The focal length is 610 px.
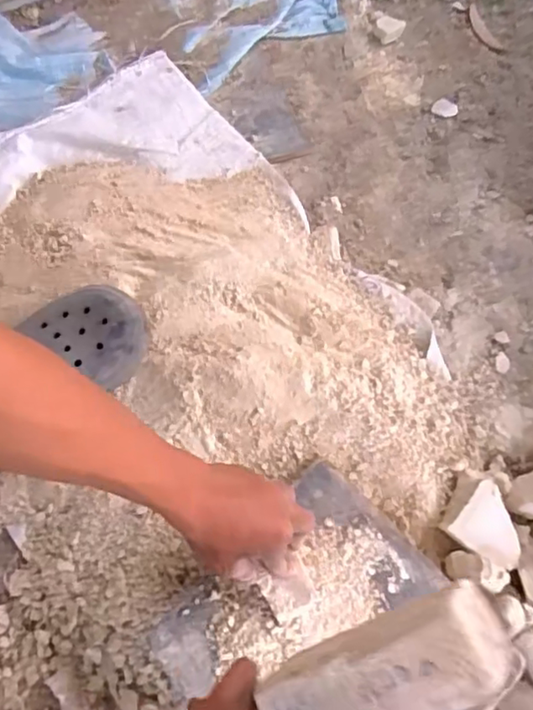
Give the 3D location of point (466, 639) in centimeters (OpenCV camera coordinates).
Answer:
(10.7, 15.3, 38.2)

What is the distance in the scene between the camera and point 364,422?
2.229ft

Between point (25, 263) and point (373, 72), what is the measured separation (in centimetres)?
63.8

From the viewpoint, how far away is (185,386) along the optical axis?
0.643 metres

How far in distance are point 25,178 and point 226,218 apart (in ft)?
0.884

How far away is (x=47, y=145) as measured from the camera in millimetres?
764

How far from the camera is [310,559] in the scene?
0.610 meters

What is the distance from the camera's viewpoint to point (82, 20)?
853 millimetres

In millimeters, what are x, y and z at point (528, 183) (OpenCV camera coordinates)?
(376, -254, 927)

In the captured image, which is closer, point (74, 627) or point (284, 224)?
point (74, 627)

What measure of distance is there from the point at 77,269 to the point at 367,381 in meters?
0.349

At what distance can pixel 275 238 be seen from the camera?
0.767 m

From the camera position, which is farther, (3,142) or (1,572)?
(3,142)

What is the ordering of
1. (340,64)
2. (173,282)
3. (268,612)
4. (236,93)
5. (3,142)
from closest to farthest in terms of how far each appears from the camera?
(268,612) < (173,282) < (3,142) < (236,93) < (340,64)

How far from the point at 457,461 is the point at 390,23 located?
0.711 meters

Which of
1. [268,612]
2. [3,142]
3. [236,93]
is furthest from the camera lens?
[236,93]

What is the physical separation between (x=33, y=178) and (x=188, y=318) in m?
0.300

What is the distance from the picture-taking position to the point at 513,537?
0.691 m

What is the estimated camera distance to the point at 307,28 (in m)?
0.963

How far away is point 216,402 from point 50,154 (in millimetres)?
408

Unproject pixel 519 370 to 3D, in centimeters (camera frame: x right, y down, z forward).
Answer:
(30.2, 1.3, 80.6)

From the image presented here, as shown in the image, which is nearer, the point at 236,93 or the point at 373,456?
the point at 373,456

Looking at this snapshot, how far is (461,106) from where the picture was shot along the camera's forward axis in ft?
3.143
